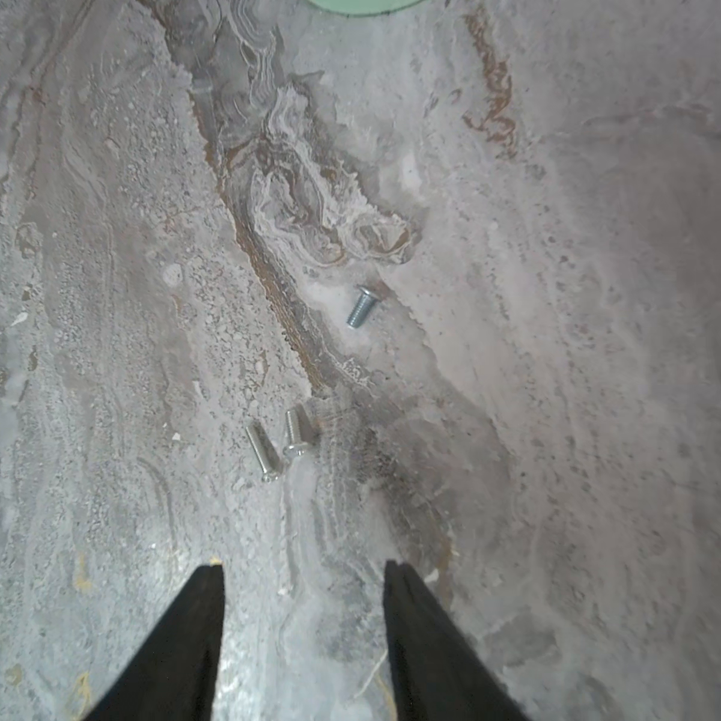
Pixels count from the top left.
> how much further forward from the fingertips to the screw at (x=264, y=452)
Around 6.4 cm
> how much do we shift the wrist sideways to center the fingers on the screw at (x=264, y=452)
1.8 cm to the left
